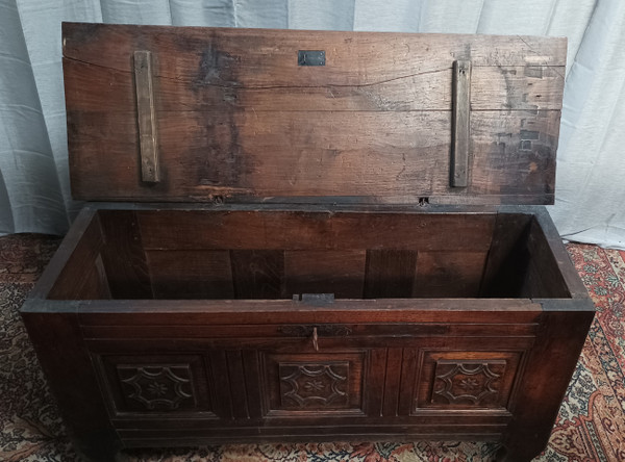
The depth of the open chest lid is 6.6 feet.
The distance between the lens and the wooden molding strip at (146, 117) is 6.5 feet.
In the real scene, the carved front panel at (156, 384) and the open chest lid at (313, 114) are separated by 2.4 feet, point to point.
Between the surface at (522, 108) and the wooden molding strip at (146, 117), the distance is 3.0 feet.
